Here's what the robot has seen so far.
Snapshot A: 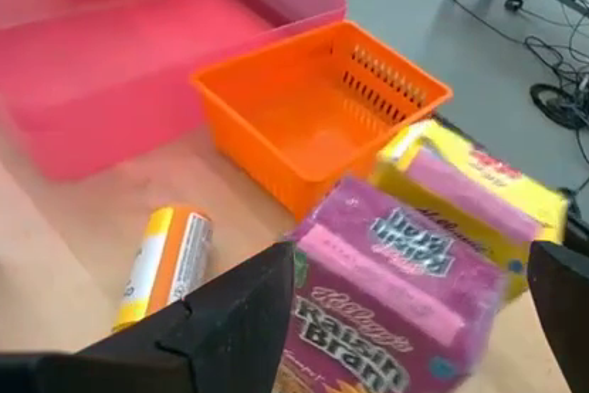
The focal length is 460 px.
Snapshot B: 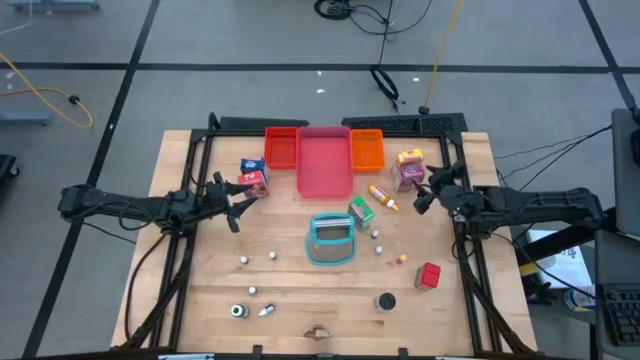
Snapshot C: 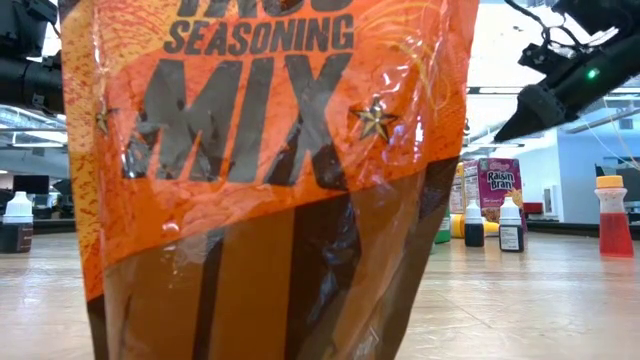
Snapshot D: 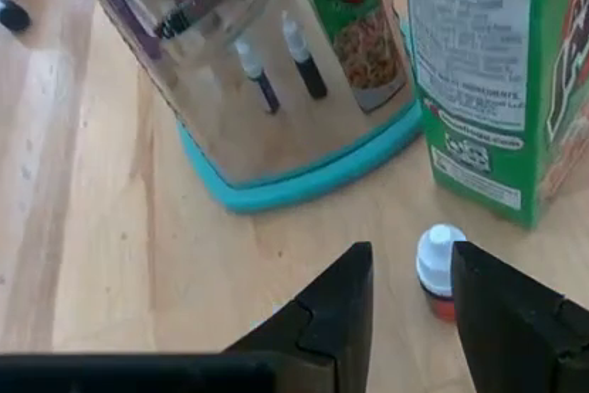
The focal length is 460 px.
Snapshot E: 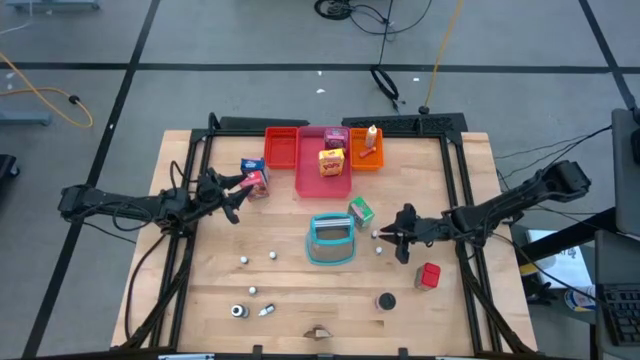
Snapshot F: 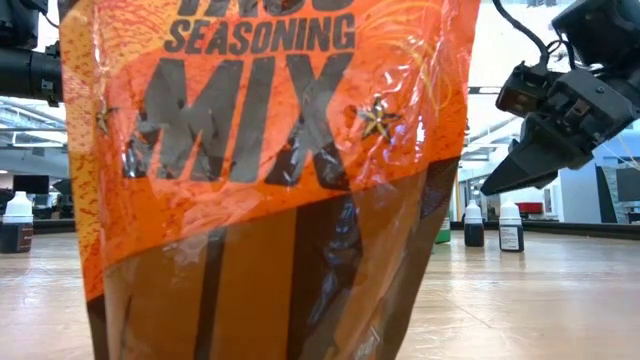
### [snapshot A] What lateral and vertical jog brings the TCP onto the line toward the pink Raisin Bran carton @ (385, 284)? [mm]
left by 4 millimetres; down by 25 millimetres

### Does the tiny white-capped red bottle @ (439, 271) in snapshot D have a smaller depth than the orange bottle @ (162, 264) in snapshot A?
yep

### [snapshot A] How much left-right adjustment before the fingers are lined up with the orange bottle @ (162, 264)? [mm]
left by 108 millimetres

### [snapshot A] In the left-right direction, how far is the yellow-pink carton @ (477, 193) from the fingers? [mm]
right by 32 millimetres

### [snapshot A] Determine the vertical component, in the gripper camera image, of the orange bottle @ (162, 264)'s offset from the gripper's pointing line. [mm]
down by 58 millimetres

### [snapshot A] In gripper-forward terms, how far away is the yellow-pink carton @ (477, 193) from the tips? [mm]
66 millimetres

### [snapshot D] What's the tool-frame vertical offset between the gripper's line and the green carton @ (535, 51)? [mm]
up by 47 millimetres

